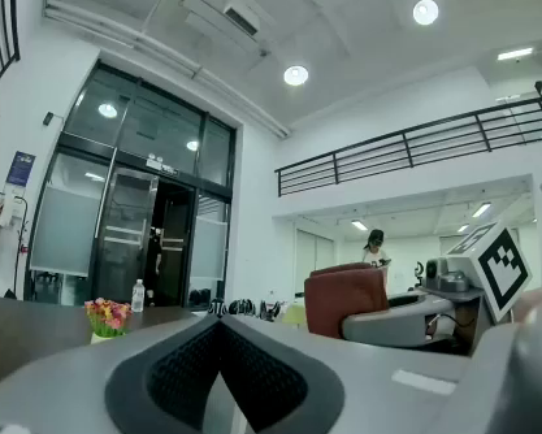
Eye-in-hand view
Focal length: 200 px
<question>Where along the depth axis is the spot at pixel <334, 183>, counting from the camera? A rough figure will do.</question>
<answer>Roughly 4.09 metres.</answer>
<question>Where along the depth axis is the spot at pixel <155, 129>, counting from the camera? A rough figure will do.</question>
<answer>Roughly 2.97 metres.</answer>
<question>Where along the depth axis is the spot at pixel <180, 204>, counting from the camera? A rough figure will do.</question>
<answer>Roughly 3.21 metres.</answer>
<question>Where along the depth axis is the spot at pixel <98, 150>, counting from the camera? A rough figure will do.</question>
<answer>Roughly 2.08 metres.</answer>
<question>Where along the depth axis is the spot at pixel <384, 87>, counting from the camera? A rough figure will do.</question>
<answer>Roughly 3.82 metres.</answer>
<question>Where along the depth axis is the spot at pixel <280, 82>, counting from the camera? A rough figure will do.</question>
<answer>Roughly 4.04 metres.</answer>
